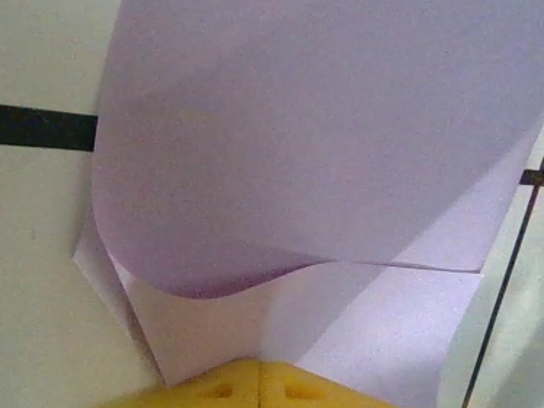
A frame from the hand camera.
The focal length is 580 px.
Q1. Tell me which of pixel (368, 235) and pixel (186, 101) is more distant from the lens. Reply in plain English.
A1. Farther: pixel (368, 235)

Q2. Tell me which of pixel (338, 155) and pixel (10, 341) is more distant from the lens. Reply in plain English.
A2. Farther: pixel (338, 155)

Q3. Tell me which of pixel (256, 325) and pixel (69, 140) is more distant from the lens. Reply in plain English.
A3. Farther: pixel (256, 325)

